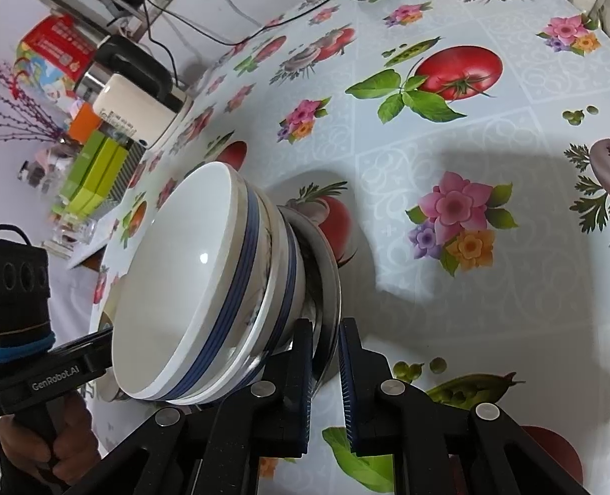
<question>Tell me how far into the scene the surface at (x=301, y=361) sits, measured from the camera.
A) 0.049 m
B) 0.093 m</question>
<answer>B</answer>
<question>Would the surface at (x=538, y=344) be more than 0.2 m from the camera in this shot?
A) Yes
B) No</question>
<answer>B</answer>
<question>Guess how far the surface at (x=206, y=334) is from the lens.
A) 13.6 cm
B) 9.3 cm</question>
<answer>B</answer>
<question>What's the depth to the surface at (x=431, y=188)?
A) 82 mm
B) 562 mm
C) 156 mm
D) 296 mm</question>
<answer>C</answer>
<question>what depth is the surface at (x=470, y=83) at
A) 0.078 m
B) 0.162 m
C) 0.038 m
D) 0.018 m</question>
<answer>B</answer>
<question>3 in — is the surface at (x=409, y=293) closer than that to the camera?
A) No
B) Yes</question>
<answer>A</answer>
